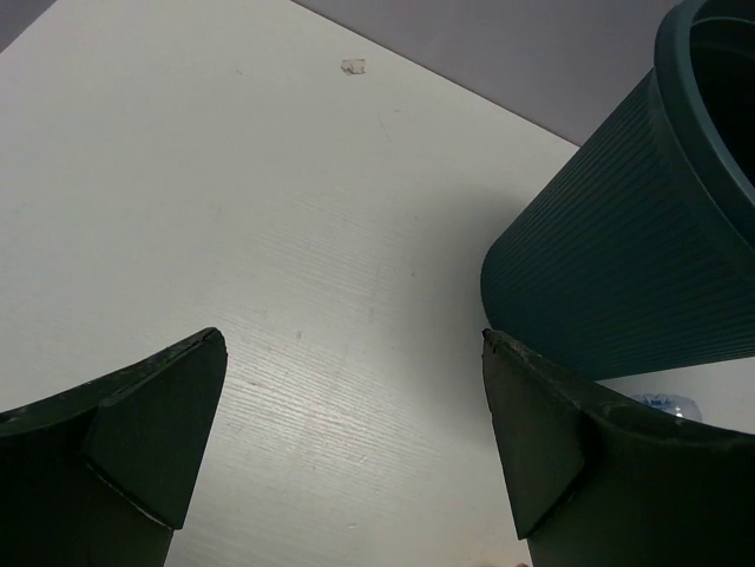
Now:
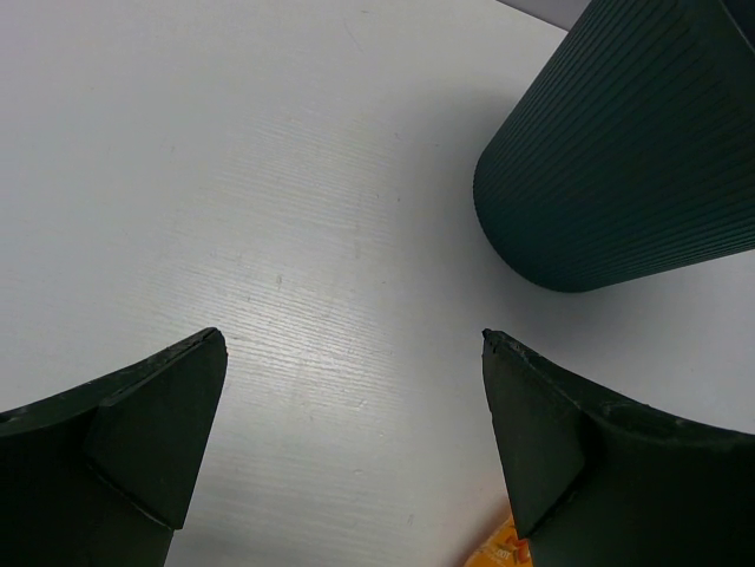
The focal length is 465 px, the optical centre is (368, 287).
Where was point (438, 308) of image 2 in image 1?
[440, 378]
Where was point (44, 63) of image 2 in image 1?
[122, 125]
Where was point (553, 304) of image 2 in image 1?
hidden
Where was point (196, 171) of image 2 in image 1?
[237, 230]
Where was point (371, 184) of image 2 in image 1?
[389, 259]
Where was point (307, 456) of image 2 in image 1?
[305, 504]
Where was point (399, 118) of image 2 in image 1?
[419, 204]
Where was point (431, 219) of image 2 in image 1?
[440, 295]
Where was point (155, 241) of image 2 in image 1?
[193, 287]
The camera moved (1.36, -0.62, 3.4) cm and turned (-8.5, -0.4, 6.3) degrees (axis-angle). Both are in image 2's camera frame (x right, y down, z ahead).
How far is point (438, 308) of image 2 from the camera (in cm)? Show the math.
Same point in image 1: (440, 378)
Lens distortion: small
With the camera's turn undone = (440, 378) rotated by (8.5, 0.4, -6.3) degrees = (448, 300)
Parallax in x = 448 − 438 = 10 px
Pixels from centre = 448 − 368 = 80 px
Depth = (focal length × move right − pixels from centre × move ahead) ÷ parallax = (465 × 1.36 − 80 × 3.4) ÷ 10 = (632.4 − 272) ÷ 10 = 360.4 ÷ 10 = 36.0 cm
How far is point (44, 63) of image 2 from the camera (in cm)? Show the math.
Same point in image 1: (122, 125)
Lens distortion: small
With the camera's turn undone = (122, 125) rotated by (8.5, 0.4, -6.3) degrees = (90, 74)
Parallax in x = 90 − 44 = 46 px
Pixels from centre = 90 − 368 = -278 px
Depth = (focal length × move right − pixels from centre × move ahead) ÷ parallax = (465 × 1.36 − (-278) × 3.4) ÷ 46 = (632.4 − (-945.2)) ÷ 46 = 1577.6 ÷ 46 = 34.3 cm
